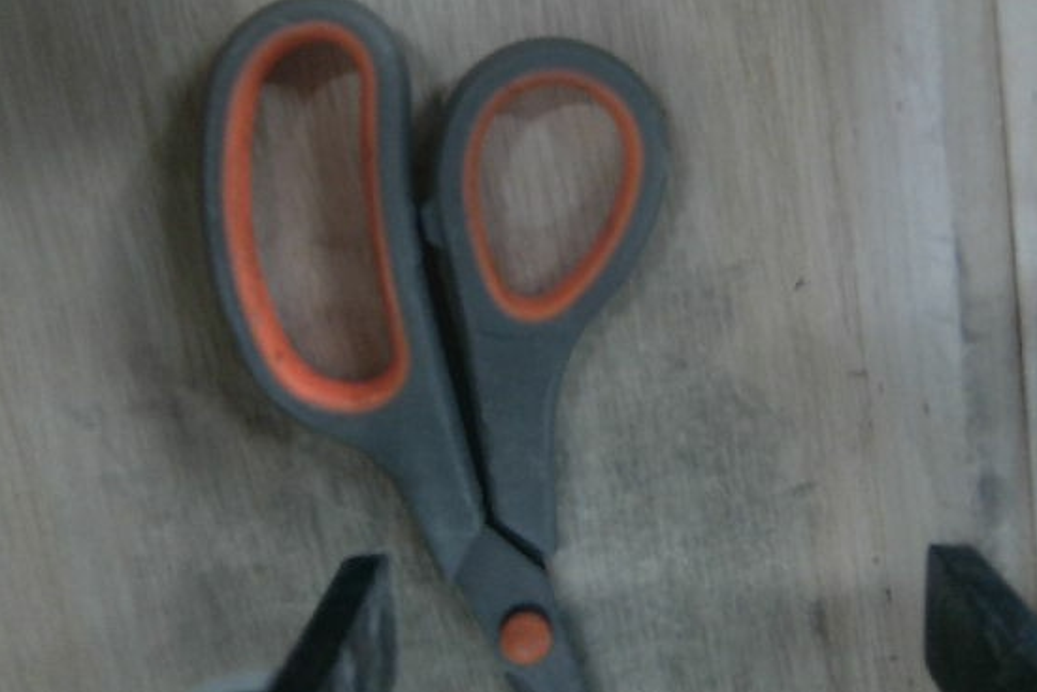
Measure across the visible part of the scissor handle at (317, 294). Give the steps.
Actual size ≈ 3.4 cm
Endpoints: (225, 310), (423, 276)
Size in pixels = √((423 - 225)² + (310 - 276)²) = 201 px
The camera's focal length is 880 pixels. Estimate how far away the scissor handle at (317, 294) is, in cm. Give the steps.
Distance from the camera = focal length · actual size / size in pixels = 880 · 3.4 / 201 = 14.9 cm
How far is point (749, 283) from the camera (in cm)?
16.7
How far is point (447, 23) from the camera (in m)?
0.153
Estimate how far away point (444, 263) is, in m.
0.152
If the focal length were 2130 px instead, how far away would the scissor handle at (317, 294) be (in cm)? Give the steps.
Distance from the camera = focal length · actual size / size in pixels = 2130 · 3.4 / 201 = 36.0 cm
